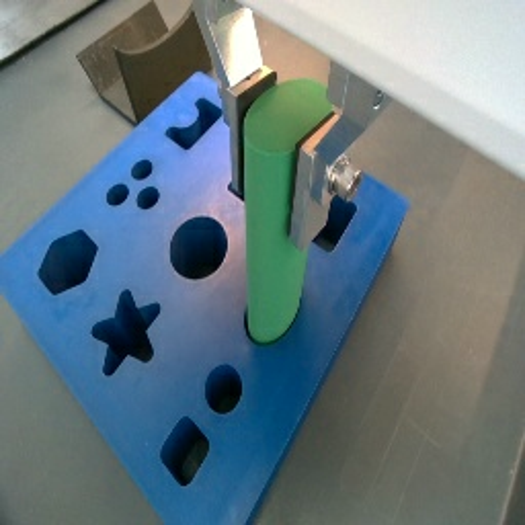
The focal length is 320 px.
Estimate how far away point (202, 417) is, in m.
0.187
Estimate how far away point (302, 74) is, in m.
0.400
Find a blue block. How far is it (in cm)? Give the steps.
Location: (142, 320)
Edge pixels: (47, 214), (320, 381)
Span in the image = √((320 - 47)² + (381 - 214)²) = 320 px
True span ≈ 23.0 cm
Distance from the camera = focal length · true span / span in the image = 320 · 23.0 / 320 = 23.0 cm
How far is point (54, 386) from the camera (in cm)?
24.9
